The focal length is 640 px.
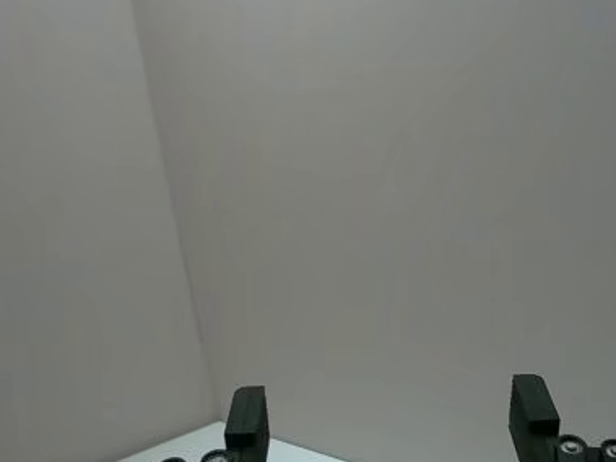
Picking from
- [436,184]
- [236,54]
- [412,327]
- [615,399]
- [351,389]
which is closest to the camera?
[615,399]

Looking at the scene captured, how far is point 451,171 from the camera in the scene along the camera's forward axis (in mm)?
514

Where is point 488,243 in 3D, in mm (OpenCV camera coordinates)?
(144, 10, 498)

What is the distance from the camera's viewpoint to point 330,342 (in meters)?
0.70

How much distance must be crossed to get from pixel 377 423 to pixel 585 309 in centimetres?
29.3

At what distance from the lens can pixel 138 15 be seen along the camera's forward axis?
95.4 centimetres

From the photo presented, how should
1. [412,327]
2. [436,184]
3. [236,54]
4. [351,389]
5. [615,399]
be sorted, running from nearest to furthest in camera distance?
1. [615,399]
2. [436,184]
3. [412,327]
4. [351,389]
5. [236,54]

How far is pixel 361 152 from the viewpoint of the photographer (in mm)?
600

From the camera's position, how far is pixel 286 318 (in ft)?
2.52

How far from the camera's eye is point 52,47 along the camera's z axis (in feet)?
2.85

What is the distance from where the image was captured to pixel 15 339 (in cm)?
82.7

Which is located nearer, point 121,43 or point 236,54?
point 236,54

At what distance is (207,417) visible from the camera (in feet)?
3.20

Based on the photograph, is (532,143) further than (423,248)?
No

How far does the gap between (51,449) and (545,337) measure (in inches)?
25.80

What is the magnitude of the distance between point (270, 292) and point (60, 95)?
0.39 metres

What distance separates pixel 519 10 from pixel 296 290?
0.41 metres

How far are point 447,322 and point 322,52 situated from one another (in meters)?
0.28

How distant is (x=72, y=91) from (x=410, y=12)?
53.9 centimetres

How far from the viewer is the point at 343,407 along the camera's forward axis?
2.318 ft

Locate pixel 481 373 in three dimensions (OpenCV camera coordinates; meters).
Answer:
(0.147, 0.120, 0.532)

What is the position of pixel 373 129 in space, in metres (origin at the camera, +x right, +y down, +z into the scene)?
(0.060, -0.093, 0.581)

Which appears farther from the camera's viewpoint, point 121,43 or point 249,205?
point 121,43
